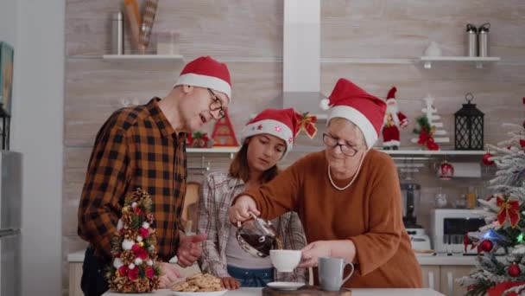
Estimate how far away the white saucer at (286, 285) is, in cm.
205.9
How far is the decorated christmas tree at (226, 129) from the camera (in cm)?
473.8
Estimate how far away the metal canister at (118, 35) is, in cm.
472.7
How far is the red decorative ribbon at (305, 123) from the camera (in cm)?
444.1
